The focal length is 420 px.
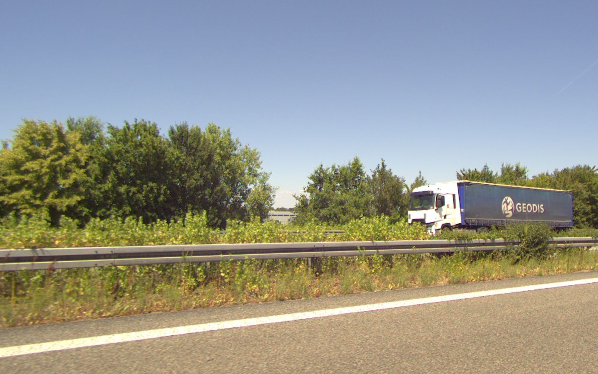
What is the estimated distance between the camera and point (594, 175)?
179ft

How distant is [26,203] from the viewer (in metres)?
25.7

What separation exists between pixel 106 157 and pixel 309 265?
23156 mm

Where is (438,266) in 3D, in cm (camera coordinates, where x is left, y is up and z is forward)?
(-339, -186, 995)

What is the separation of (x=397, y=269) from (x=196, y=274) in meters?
4.20

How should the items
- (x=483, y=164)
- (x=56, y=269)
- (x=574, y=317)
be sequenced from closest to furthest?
1. (x=574, y=317)
2. (x=56, y=269)
3. (x=483, y=164)

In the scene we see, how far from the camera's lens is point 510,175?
52711mm

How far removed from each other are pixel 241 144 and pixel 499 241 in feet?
98.4

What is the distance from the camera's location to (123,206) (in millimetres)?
27364

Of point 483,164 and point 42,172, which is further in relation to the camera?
point 483,164

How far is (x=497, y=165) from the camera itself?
178 feet

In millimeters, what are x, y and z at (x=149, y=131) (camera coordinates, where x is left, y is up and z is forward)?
(10204, 3609, 29202)

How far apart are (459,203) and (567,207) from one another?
45.1ft

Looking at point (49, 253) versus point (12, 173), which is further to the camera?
point (12, 173)

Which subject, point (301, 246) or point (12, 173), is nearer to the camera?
point (301, 246)

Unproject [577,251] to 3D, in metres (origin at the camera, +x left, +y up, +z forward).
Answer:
(-8.84, -1.95, 12.86)

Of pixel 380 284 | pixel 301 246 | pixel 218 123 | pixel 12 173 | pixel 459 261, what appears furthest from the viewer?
pixel 218 123

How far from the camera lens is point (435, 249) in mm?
10709

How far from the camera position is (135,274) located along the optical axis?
23.2 ft

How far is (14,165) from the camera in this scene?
26.9m

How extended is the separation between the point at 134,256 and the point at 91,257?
640 mm

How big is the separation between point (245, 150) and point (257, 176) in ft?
10.6

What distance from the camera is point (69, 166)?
91.0ft
